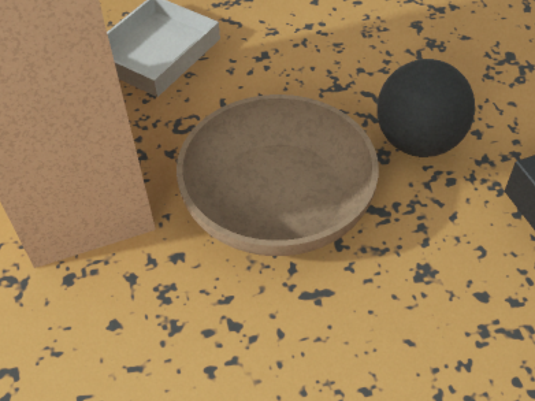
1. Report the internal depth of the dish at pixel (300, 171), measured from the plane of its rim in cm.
About 2.4 centimeters
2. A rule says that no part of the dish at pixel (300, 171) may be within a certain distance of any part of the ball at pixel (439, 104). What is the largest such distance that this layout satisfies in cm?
About 1.2 centimeters
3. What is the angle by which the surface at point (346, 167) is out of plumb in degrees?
About 52°
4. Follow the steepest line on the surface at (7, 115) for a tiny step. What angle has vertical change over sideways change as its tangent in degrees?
About 90°
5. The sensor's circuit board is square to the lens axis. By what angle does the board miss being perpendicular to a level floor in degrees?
About 51°
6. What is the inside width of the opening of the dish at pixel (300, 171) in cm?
About 10.4 centimeters
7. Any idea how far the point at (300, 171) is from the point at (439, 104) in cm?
About 8.9 centimeters
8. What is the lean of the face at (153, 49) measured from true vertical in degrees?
About 90°
